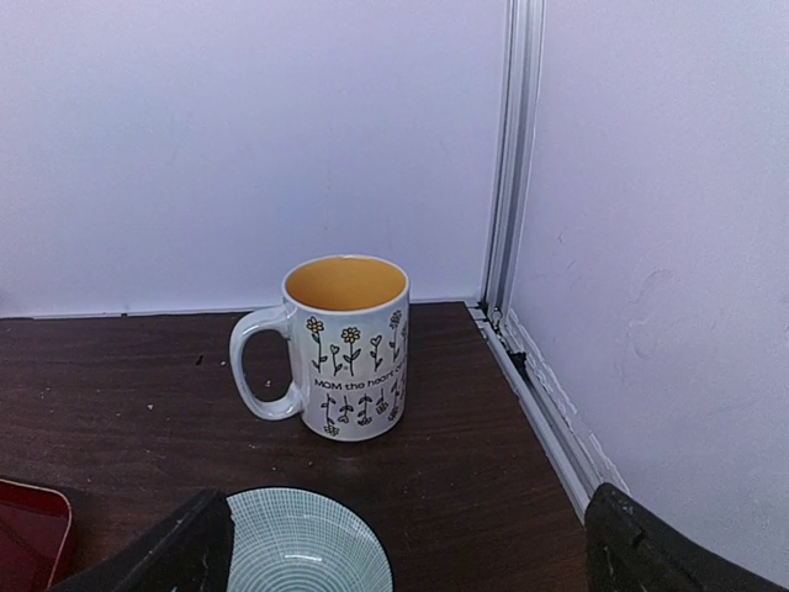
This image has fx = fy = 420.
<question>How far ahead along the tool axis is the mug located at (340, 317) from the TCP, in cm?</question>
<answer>Estimated 15.7cm.</answer>
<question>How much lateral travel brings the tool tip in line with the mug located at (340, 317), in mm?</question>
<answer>Roughly 38mm left for the mug located at (340, 317).</answer>
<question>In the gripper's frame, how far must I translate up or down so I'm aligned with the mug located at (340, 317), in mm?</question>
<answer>The gripper should go 25mm down.</answer>
